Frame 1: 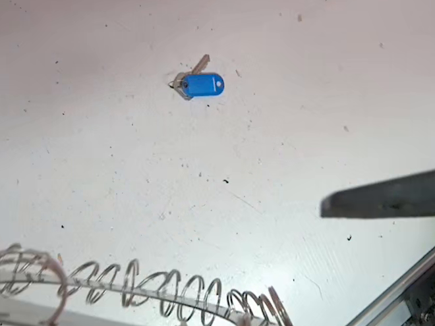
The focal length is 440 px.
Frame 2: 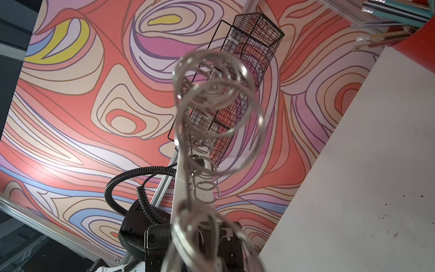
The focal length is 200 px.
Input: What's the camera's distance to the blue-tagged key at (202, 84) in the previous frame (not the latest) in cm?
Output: 45.5 cm.
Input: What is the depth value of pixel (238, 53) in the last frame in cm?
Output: 62.0 cm.
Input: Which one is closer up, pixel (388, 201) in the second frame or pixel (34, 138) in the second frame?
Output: Pixel (388, 201) in the second frame.
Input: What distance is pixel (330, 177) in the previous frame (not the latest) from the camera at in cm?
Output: 51.5 cm.
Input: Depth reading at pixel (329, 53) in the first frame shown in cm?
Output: 53.0 cm.
